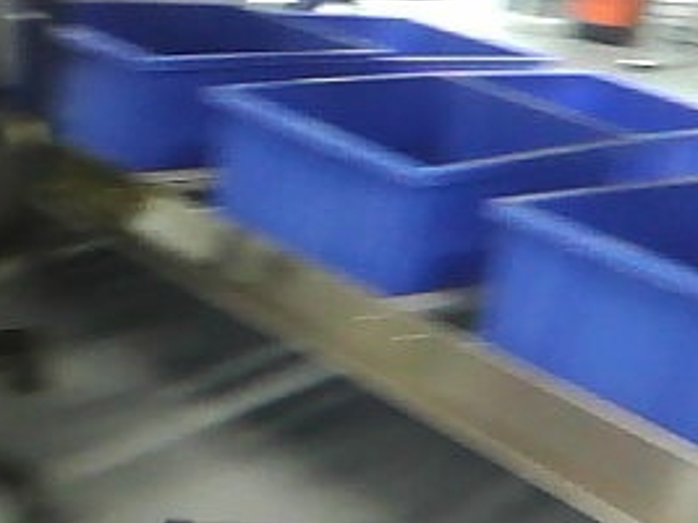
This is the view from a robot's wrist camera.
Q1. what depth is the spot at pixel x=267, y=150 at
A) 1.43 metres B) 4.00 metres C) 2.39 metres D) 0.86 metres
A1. A)

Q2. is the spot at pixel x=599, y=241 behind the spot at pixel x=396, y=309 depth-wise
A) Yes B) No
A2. B)

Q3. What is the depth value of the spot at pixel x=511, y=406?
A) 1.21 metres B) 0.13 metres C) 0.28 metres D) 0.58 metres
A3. A)

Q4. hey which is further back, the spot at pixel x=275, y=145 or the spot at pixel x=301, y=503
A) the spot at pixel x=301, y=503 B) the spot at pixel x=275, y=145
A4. A)

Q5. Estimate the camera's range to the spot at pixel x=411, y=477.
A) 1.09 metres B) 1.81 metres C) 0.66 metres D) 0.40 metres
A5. B)

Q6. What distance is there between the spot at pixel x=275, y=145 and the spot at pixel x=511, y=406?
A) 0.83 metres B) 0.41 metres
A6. B)

